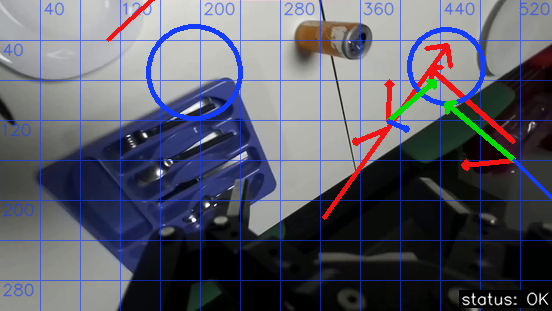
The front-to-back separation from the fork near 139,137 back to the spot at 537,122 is 49.8 in.
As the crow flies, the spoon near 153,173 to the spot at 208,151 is 4.3 in.
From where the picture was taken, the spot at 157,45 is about 19.2 in away.
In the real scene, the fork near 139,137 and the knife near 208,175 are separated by 6.3 in, point to point.
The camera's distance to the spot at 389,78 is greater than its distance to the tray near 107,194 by 8.0 in.
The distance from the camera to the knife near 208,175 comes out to 24.5 in.
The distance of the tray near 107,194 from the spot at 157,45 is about 11.2 in.
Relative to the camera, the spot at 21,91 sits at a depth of 17.1 in.
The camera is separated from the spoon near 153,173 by 21.9 in.
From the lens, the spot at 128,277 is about 25.3 in away.
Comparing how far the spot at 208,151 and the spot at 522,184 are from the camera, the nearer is the spot at 208,151.
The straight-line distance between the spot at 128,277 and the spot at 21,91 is 16.5 in.
